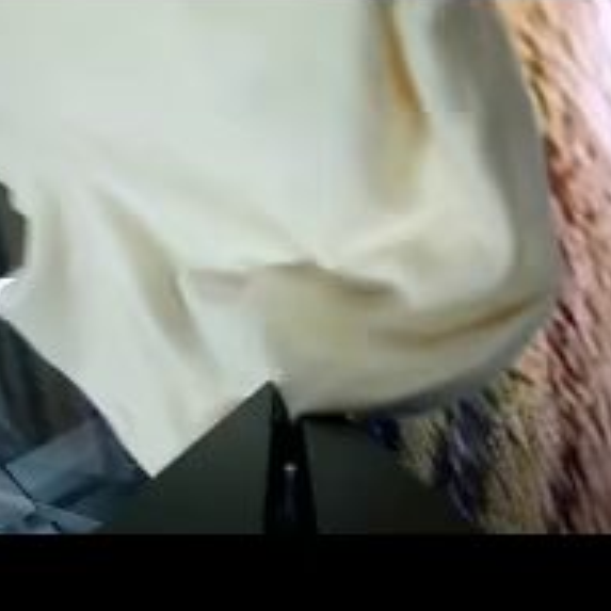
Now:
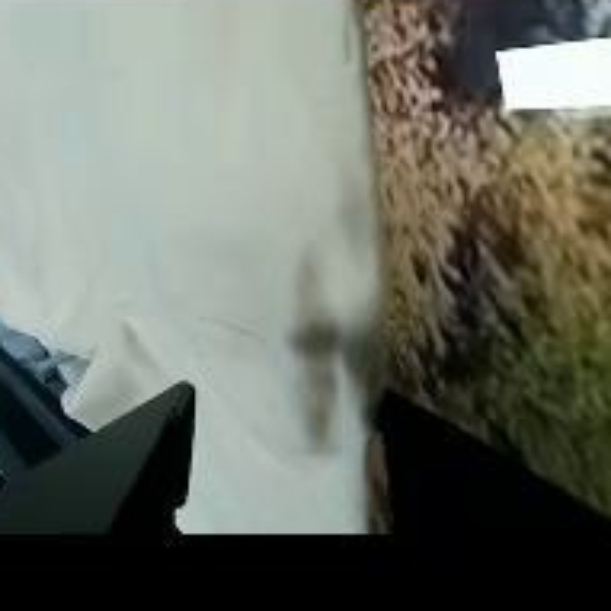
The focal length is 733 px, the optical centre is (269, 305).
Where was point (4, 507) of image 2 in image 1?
on the gripper
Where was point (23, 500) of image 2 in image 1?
on the gripper
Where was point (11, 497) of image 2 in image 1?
on the gripper
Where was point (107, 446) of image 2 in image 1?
on the gripper
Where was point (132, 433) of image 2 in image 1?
on the gripper
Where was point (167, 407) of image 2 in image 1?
on the gripper
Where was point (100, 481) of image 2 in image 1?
on the gripper
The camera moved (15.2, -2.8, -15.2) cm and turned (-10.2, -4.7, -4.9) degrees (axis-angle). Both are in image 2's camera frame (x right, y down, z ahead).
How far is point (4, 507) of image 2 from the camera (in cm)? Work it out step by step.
Match in image 1: it moves with the camera, so can't triangulate
Depth by eye ≈ 10.5 cm
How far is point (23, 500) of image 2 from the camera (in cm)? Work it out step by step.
Match in image 1: it moves with the camera, so can't triangulate
Depth by eye ≈ 10.7 cm
